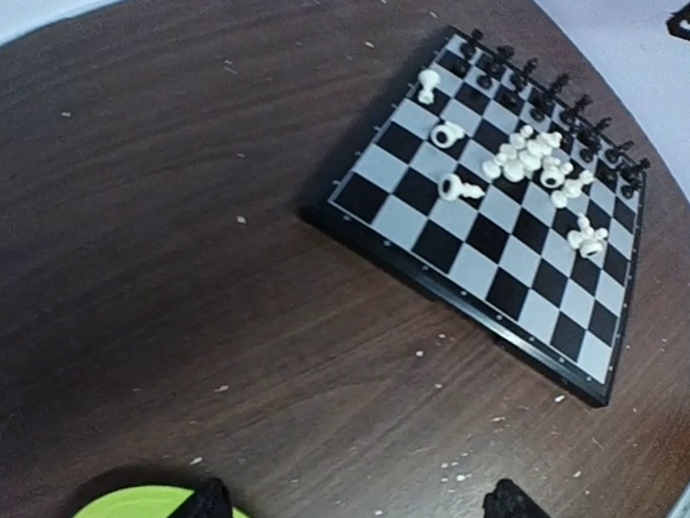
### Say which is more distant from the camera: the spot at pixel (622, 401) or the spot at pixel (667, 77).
The spot at pixel (667, 77) is further.

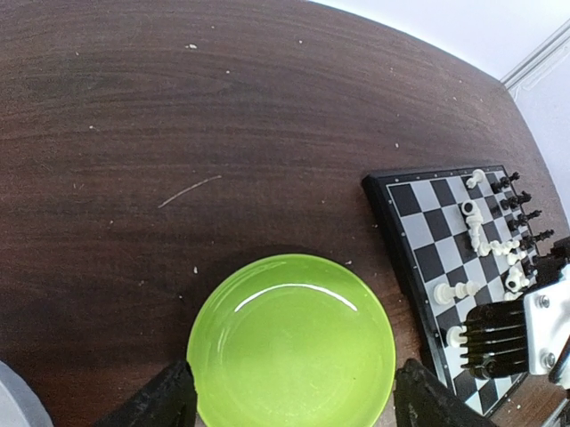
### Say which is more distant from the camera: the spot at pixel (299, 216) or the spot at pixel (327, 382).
The spot at pixel (299, 216) is further.

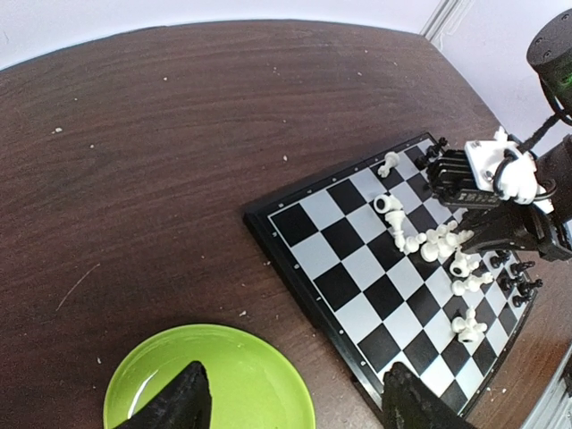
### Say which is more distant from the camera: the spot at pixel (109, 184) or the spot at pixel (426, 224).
The spot at pixel (426, 224) is further.

